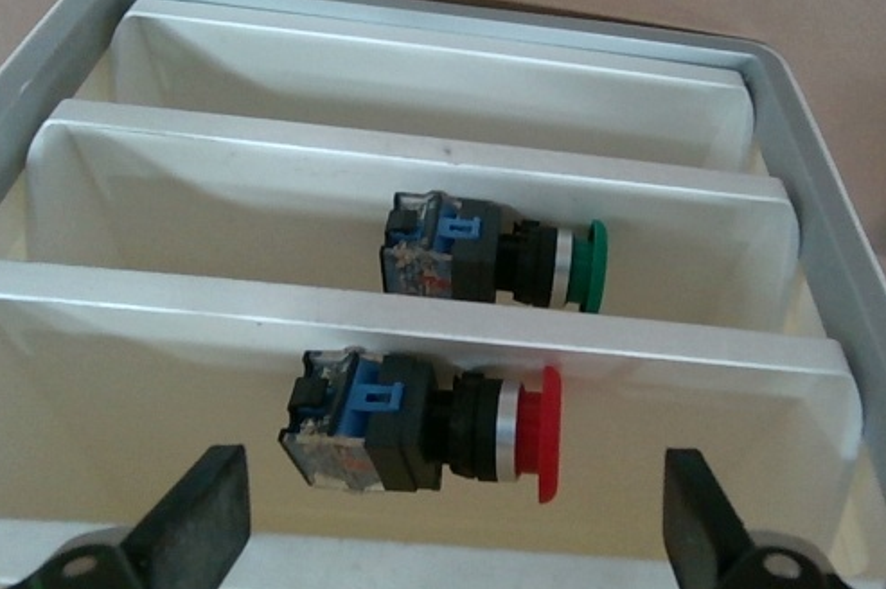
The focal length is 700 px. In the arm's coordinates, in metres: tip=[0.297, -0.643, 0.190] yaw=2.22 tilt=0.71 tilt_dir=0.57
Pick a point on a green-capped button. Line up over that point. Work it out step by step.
Green-capped button: at (496, 257)
Spot straight below the gripper: (473, 338)
Error right in the image ≈ 0.003 m
Error up in the image ≈ -0.019 m (measured in the arm's xy plane; from this camera angle, the point appears above the landing spot)
Image right, in the arm's axes = (cos(yaw), sin(yaw)) = (cos(2.22), sin(2.22)) = (-0.605, 0.797)
Image up, in the arm's axes = (-sin(yaw), cos(yaw)) = (-0.797, -0.605)
Move = error right × image right + error up × image up = 0.003 × (-0.605, 0.797) + (-0.019) × (-0.797, -0.605) = (0.013, 0.014) m
New position = tip + move = (0.297, -0.643) + (0.013, 0.014) = (0.310, -0.629) m
Length of the move = √(0.013² + 0.014²) = 0.019 m
Lined up before moving (within 0.02 m)? 0.019 < 0.02, so yes
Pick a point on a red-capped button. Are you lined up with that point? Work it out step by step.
Red-capped button: at (426, 424)
Spot straight below the gripper: (473, 338)
Error right in the image ≈ -0.012 m
Error up in the image ≈ -0.020 m
Image right, in the arm's axes = (cos(yaw), sin(yaw)) = (cos(2.22), sin(2.22)) = (-0.605, 0.797)
Image up, in the arm's axes = (-sin(yaw), cos(yaw)) = (-0.797, -0.605)
Move = error right × image right + error up × image up = -0.012 × (-0.605, 0.797) + (-0.020) × (-0.797, -0.605) = (0.023, 0.003) m
New position = tip + move = (0.297, -0.643) + (0.023, 0.003) = (0.320, -0.640) m
Length of the move = √(0.023² + 0.003²) = 0.023 m
Lined up (within 0.02 m)? 0.023 ≥ 0.02, so no
